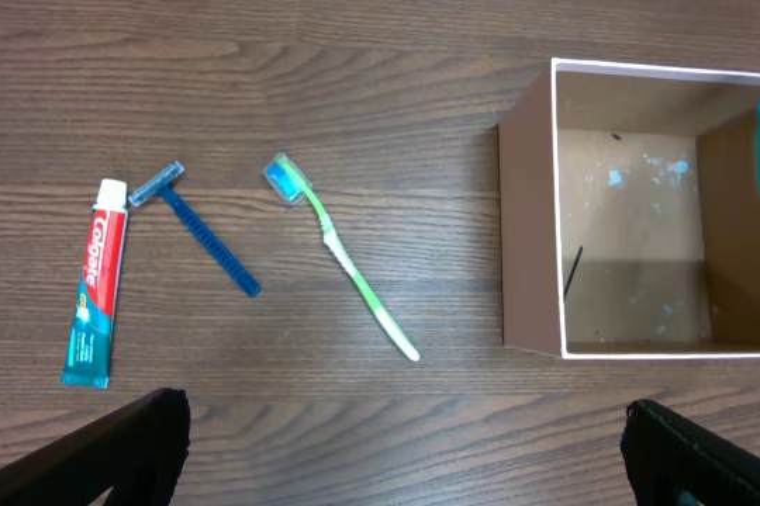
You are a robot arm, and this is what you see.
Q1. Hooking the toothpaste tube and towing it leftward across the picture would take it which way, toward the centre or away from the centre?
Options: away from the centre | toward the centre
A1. away from the centre

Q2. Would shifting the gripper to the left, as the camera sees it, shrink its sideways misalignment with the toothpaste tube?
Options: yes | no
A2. yes

